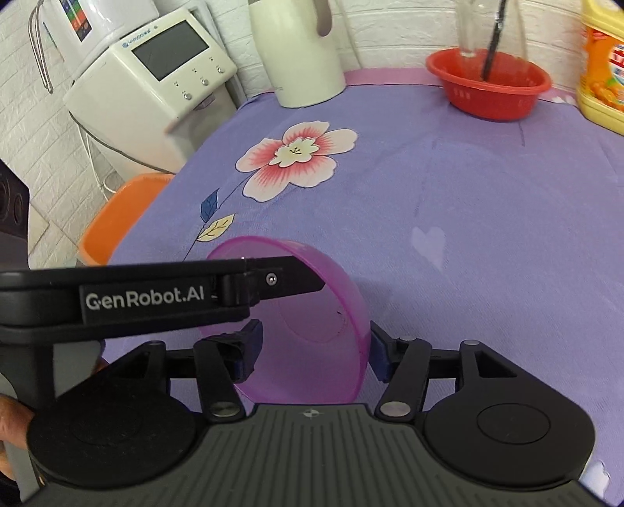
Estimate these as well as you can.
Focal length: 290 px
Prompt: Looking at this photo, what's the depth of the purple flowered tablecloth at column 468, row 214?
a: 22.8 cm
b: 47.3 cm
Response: a: 22.8 cm

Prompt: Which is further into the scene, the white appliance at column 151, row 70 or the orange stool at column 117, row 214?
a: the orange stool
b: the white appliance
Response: a: the orange stool

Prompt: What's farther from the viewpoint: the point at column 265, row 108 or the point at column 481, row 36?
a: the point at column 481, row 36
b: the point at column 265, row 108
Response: b: the point at column 265, row 108

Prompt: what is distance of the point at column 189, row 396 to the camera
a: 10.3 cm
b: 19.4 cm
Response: b: 19.4 cm

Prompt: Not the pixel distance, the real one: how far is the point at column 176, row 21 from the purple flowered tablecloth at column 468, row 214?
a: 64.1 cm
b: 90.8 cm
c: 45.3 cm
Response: a: 64.1 cm

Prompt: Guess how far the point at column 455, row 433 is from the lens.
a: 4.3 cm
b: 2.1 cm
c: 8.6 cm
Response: a: 4.3 cm

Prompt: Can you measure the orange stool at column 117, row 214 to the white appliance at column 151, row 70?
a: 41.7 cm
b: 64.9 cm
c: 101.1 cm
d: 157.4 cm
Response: a: 41.7 cm

